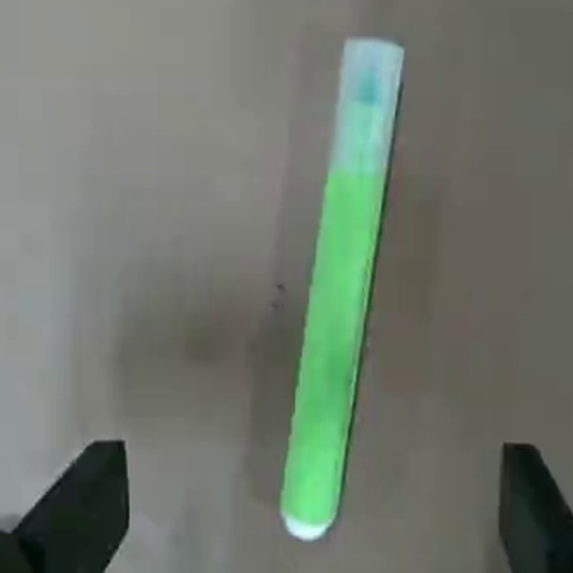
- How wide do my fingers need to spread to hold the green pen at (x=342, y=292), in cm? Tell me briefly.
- For the green pen at (x=342, y=292), the width is 1.6 centimetres.
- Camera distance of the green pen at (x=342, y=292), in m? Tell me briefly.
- In this image, the depth of the green pen at (x=342, y=292) is roughly 0.169 metres.
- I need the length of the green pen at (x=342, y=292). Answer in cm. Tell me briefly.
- The estimated length of the green pen at (x=342, y=292) is 12.9 centimetres.
